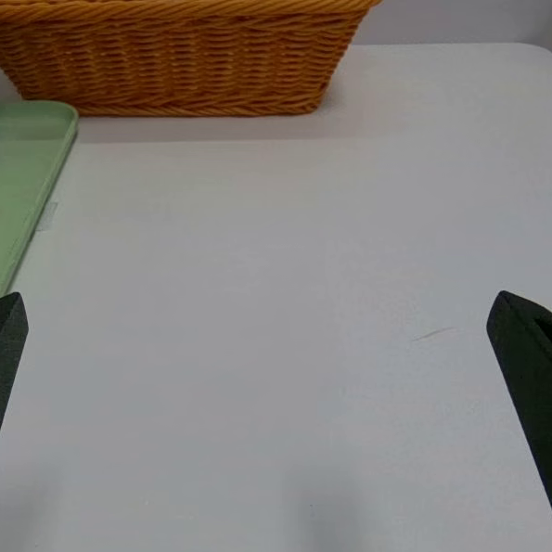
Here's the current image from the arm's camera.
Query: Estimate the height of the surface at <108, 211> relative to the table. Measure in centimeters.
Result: It's 0.0 centimetres up.
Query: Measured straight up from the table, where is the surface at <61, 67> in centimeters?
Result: It's 3.5 centimetres up.
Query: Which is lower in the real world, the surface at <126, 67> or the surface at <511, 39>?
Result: It's the surface at <511, 39>.
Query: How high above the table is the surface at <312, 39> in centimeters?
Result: It's 5.5 centimetres up.
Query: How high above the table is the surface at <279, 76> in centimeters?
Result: It's 2.7 centimetres up.
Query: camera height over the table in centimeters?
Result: It's 18.6 centimetres up.
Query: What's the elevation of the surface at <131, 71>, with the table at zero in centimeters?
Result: Its height is 3.1 centimetres.
